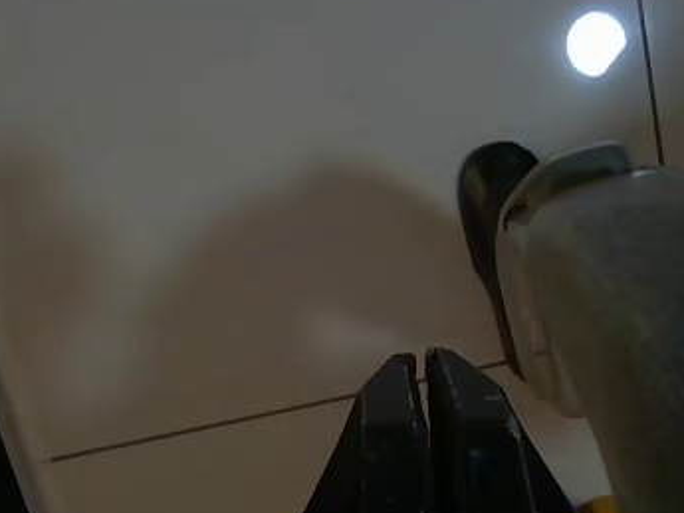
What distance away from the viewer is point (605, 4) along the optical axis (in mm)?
581

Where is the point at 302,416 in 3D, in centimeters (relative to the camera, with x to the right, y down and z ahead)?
(-3.2, 13.0, 63.7)

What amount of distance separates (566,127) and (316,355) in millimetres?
260

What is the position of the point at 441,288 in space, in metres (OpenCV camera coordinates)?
(0.078, 0.025, 0.619)

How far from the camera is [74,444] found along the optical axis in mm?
643

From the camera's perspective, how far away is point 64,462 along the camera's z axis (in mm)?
646

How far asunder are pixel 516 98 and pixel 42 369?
1.392ft

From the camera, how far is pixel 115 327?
2.052ft

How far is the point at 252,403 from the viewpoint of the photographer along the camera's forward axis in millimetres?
635

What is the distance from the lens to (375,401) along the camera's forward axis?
0.089m

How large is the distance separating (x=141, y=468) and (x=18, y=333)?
14.5 cm

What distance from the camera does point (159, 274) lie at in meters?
0.618

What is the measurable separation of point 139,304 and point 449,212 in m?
0.250

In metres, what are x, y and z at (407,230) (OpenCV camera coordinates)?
(0.051, -0.019, 0.612)

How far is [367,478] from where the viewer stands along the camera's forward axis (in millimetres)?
78

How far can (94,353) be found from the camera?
629 millimetres
